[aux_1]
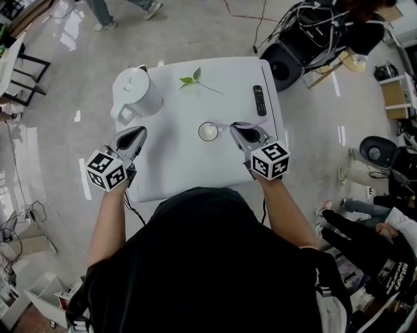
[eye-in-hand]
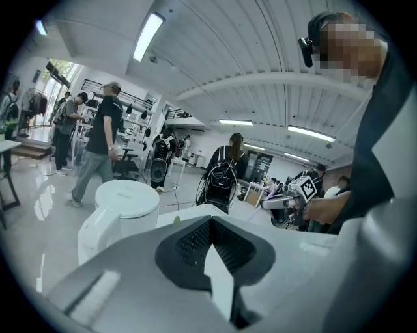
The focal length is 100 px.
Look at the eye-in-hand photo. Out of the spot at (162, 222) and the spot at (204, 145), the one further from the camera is the spot at (204, 145).
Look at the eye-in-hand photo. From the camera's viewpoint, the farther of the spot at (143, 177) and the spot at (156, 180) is the spot at (143, 177).
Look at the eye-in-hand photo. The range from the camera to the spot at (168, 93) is 2.79 metres.
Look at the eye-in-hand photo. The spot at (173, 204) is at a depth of 1.86 metres.
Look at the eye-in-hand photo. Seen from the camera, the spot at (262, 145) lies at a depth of 4.37 metres.
